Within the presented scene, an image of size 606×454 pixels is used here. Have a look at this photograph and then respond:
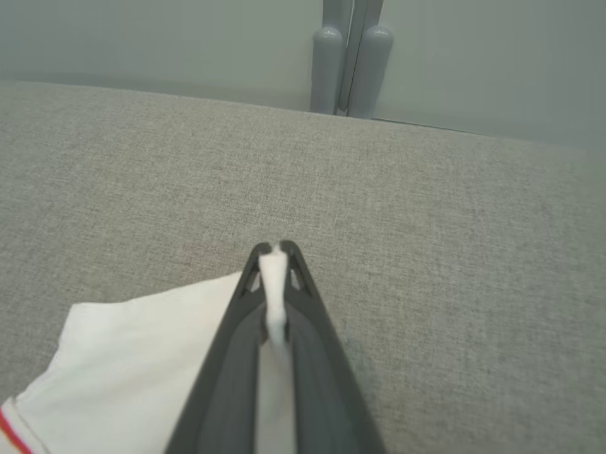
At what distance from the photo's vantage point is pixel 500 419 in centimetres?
12.2

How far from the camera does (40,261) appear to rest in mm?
136

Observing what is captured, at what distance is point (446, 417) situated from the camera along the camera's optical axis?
0.395 feet

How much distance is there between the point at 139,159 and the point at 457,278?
0.18 m

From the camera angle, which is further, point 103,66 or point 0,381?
point 103,66

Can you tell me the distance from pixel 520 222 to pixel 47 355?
0.23 metres

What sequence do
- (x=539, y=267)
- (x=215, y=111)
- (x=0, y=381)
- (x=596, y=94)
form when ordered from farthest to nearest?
1. (x=596, y=94)
2. (x=215, y=111)
3. (x=539, y=267)
4. (x=0, y=381)

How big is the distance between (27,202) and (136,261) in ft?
0.26

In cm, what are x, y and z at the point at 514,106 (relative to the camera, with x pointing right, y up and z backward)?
(29.7, 17.0, -47.1)

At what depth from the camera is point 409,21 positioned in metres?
0.39

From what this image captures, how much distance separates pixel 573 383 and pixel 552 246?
0.201 ft

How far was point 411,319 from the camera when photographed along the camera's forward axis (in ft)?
0.45

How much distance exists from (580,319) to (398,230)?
82mm

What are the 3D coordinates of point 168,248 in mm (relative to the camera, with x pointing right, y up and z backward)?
(-65, -11, -145)

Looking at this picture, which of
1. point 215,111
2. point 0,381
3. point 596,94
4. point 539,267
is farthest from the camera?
point 596,94

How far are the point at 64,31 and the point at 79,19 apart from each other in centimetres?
4.7

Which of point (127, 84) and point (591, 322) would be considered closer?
point (591, 322)

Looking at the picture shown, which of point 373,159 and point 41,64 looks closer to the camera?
point 373,159

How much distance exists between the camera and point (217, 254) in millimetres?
145

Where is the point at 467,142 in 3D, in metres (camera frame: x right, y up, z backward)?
(0.098, 0.051, -0.198)

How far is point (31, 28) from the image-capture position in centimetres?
44.6

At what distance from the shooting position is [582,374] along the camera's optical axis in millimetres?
131

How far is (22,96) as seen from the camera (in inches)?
7.89
